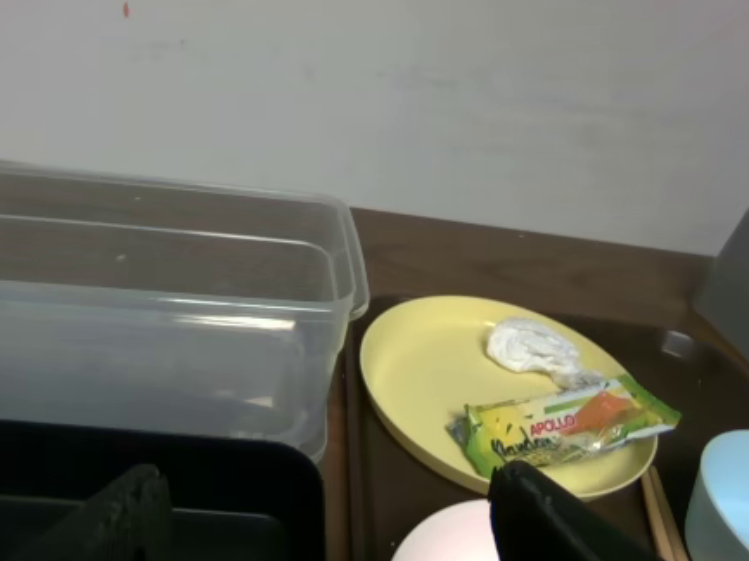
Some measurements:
<question>Measuring x from the photo's centre, increasing to the left, is the white tissue's horizontal error negative or positive?</question>
<answer>negative</answer>
<question>For a grab at the centre of this view, which way would the grab be too far relative to the white tissue, right or left?</question>
<answer>left</answer>
